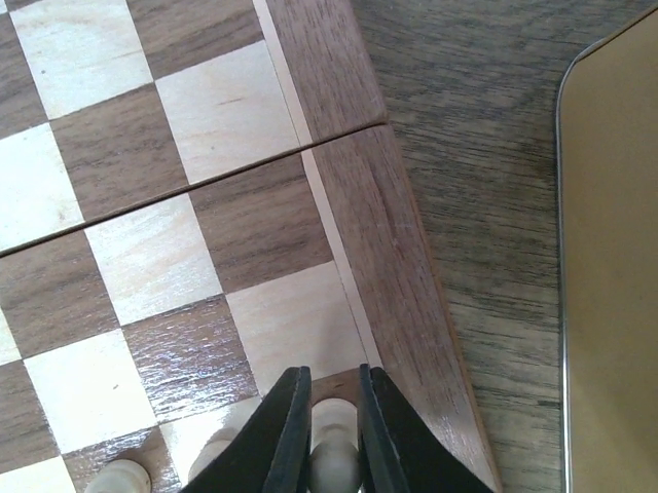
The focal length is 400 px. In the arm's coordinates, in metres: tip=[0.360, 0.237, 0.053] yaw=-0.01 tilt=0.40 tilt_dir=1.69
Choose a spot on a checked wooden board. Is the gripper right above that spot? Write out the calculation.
Checked wooden board: at (211, 230)
Spot straight below the gripper: (335, 374)
Offset right in the image ≈ -0.032 m
Offset up in the image ≈ 0.039 m
Image right, in the arm's axes = (cos(yaw), sin(yaw)) = (cos(-0.01), sin(-0.01)) = (1.000, -0.010)
Image up, in the arm's axes = (-sin(yaw), cos(yaw)) = (0.010, 1.000)
Move = offset right · image right + offset up · image up = -0.032 · (1.000, -0.010) + 0.039 · (0.010, 1.000) = (-0.032, 0.039) m
New position = tip + move = (0.360, 0.237) + (-0.032, 0.039) = (0.328, 0.276) m
Length of the move = √((-0.032)² + 0.039²) = 0.050 m
Lined up (within 0.02 m)? 0.050 ≥ 0.02, so no
